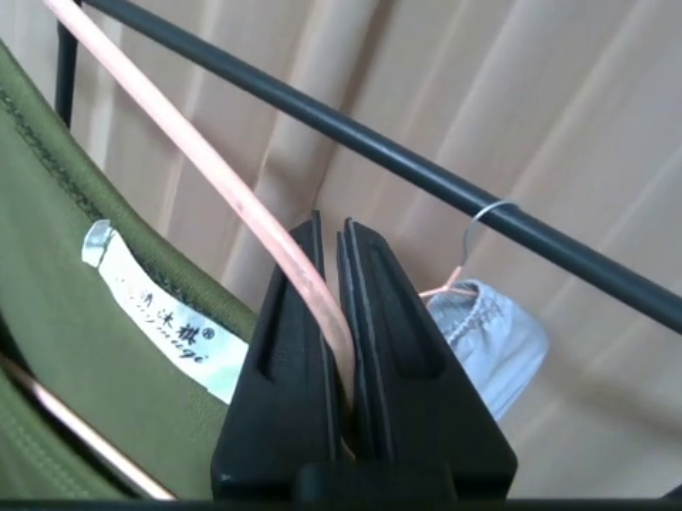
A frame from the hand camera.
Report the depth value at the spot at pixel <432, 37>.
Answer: ~44.7 cm
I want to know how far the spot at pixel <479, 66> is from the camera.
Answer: ~44.6 cm
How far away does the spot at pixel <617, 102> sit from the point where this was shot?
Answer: ~42.6 cm
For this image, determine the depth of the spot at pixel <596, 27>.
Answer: ~40.5 cm
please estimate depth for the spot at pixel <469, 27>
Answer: ~43.4 cm
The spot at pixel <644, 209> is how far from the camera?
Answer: ~45.7 cm
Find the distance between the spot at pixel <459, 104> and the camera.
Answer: ~46.7 cm
